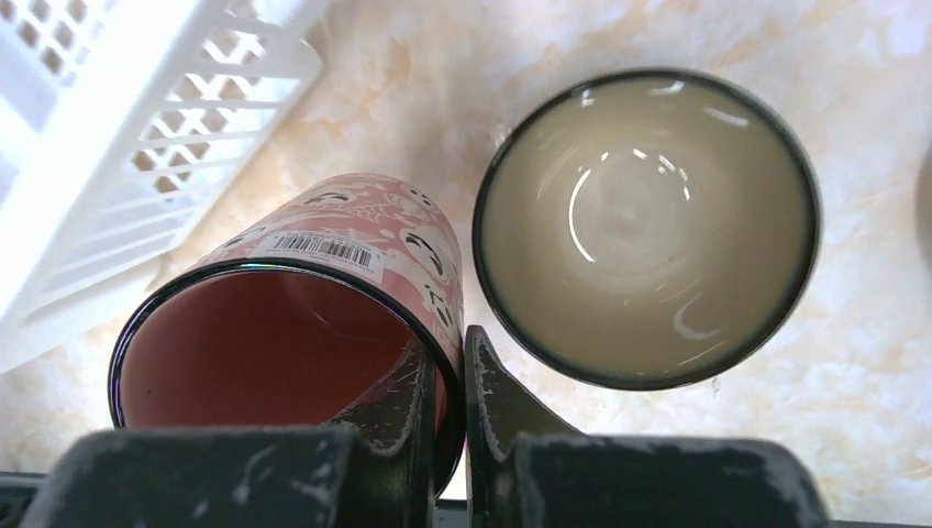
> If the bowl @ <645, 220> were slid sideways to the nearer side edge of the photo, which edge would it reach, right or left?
right
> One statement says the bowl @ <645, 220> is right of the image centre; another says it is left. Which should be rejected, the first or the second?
the second
